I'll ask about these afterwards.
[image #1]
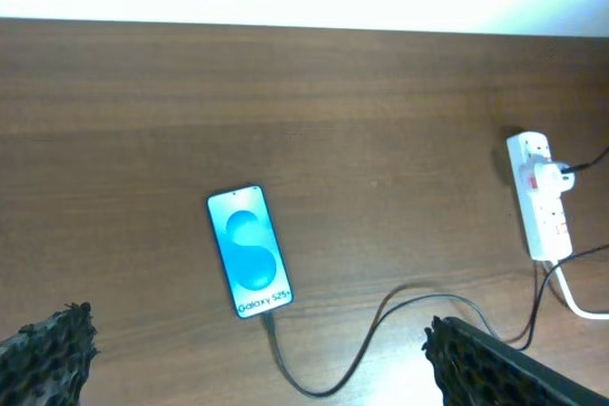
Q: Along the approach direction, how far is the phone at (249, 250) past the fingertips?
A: approx. 32.1 centimetres
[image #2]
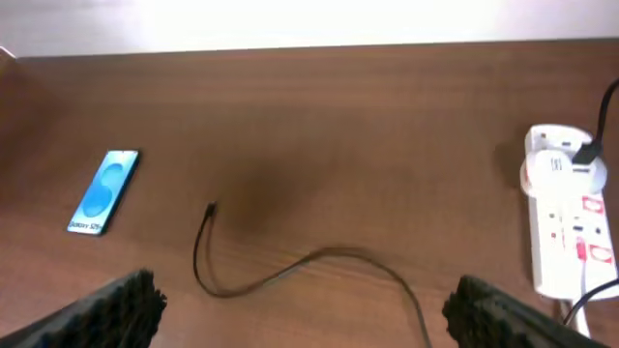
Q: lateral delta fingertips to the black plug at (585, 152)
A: right 28.6 centimetres
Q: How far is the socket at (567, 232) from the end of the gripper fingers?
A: approx. 36.6 centimetres
